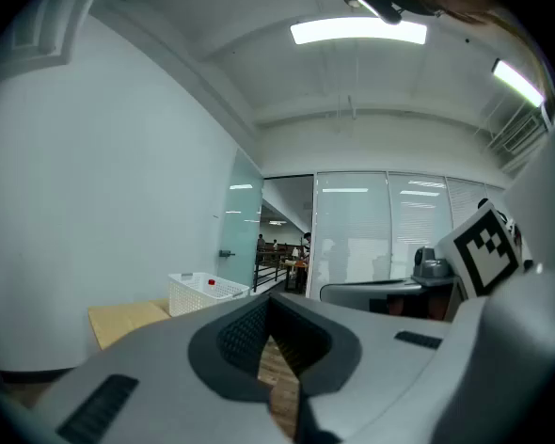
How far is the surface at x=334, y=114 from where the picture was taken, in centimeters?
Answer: about 219.7 cm
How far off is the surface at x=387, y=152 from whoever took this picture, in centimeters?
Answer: about 188.6 cm
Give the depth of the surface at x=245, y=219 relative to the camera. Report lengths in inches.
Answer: about 79.2 in
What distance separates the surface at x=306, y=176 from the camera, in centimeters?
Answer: about 229.6 cm
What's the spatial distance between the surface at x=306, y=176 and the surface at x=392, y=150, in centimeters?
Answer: about 154.2 cm
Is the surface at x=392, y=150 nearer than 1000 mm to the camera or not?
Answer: no
